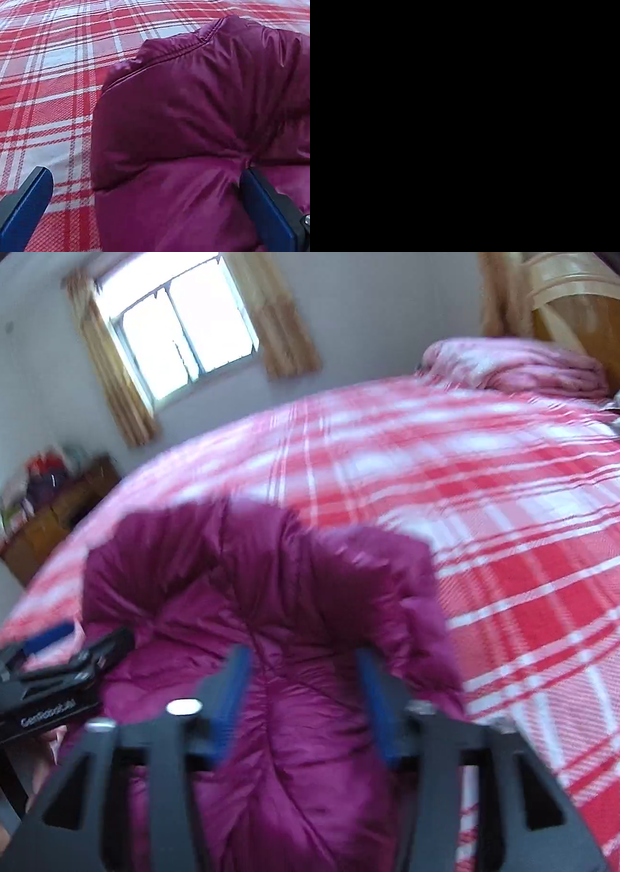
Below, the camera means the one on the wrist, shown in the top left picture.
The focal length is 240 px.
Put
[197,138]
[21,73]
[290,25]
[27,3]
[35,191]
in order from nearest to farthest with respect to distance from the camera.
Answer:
[35,191]
[197,138]
[21,73]
[290,25]
[27,3]

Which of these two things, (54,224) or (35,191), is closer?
(35,191)

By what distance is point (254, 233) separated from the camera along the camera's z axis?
3.52 inches

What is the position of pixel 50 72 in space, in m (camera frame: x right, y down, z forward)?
(-0.114, -0.057, 0.241)

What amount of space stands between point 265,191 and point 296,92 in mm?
67

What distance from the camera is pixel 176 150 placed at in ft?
0.388

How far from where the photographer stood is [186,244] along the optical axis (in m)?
0.088

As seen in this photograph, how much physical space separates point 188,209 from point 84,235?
7.1 centimetres

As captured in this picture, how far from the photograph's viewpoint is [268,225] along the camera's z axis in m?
0.080

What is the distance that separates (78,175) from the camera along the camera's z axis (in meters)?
0.158

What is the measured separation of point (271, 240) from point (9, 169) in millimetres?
172

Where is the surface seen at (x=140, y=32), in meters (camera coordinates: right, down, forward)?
(-0.019, -0.123, 0.301)

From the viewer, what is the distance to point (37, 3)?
413mm

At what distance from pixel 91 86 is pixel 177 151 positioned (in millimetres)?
136

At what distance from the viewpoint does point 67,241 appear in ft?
0.414

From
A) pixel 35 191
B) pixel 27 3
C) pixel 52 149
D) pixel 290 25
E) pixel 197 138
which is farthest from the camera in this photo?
pixel 27 3

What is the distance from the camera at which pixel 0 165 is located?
15.7cm

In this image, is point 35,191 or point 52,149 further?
point 52,149

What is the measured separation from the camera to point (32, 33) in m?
0.312

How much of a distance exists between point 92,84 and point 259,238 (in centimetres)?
19.5

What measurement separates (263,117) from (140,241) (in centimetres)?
9.0

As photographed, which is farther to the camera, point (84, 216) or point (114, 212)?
point (84, 216)

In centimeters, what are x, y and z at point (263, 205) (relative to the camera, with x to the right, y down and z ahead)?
(4.4, 3.3, 8.6)
